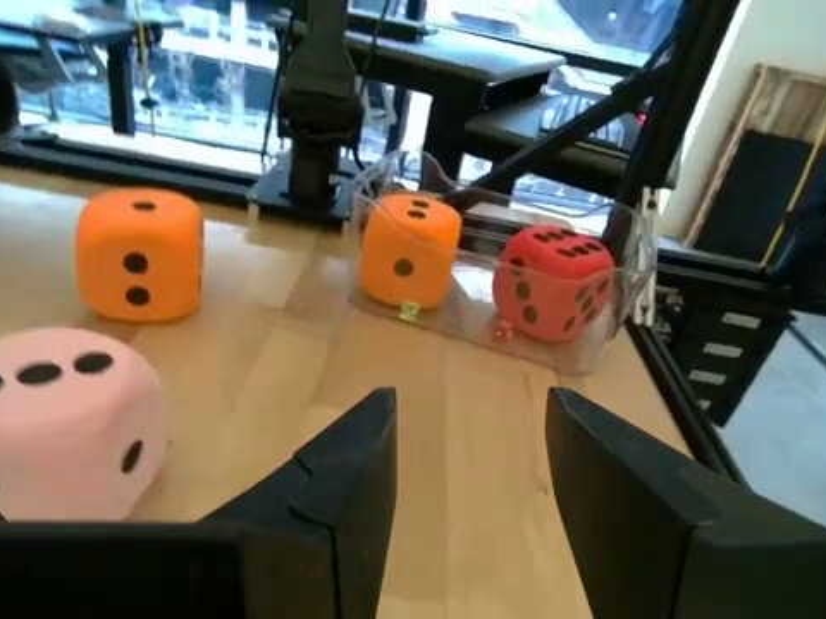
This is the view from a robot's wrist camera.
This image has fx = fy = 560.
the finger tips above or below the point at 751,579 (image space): above
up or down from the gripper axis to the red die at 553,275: down
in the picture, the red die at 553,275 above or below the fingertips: above
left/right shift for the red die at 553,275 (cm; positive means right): 10.7
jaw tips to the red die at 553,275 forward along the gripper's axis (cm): 36.2
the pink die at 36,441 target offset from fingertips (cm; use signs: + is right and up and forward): (-16.5, -7.0, 9.7)
